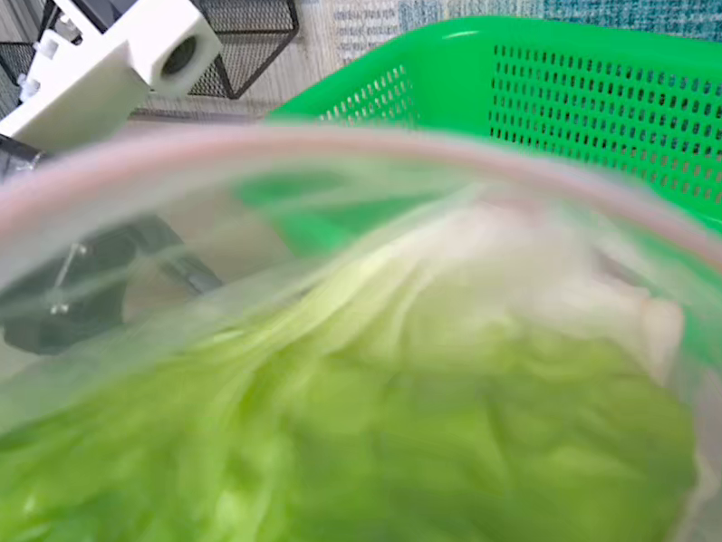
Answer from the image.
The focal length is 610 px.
the point at x=172, y=14 depth estimate: 23.9 centimetres
line length the point at x=577, y=82 to the point at x=96, y=74: 35.8 centimetres
sensor-to-point at x=24, y=130 distance: 25.7 centimetres
